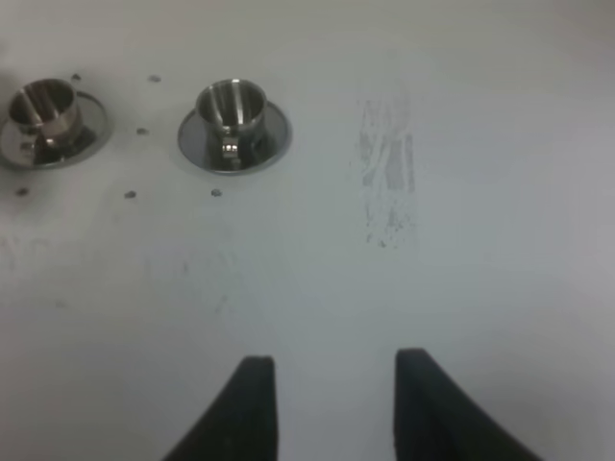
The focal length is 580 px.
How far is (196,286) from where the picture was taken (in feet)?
1.364

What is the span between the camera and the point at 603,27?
59.5 centimetres

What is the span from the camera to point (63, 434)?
1.158 ft

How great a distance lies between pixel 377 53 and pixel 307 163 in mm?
166

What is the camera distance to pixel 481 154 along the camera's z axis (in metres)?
0.489

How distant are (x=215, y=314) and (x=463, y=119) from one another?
0.920ft

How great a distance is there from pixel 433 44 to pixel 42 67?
0.388 m

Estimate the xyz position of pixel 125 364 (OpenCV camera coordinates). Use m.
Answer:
(-0.117, 0.085, 0.380)

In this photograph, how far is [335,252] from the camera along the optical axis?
431mm

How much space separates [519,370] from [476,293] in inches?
2.35

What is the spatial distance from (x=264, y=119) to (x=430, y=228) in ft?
0.533

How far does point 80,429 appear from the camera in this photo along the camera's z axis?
35.5 centimetres

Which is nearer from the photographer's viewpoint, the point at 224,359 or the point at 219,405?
the point at 219,405

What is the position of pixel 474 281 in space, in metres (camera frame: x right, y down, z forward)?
(0.119, 0.033, 0.411)

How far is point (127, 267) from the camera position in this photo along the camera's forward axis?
42.8 centimetres

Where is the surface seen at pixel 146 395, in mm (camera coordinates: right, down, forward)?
(-100, 101, 367)

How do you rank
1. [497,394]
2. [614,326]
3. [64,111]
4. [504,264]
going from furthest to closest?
1. [64,111]
2. [504,264]
3. [614,326]
4. [497,394]

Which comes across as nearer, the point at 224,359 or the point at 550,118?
the point at 224,359

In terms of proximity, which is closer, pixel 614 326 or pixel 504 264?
pixel 614 326

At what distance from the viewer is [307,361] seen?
1.238ft

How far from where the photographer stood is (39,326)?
400mm

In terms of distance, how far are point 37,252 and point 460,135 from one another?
35.5 cm

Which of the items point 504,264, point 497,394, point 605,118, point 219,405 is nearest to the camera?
point 219,405
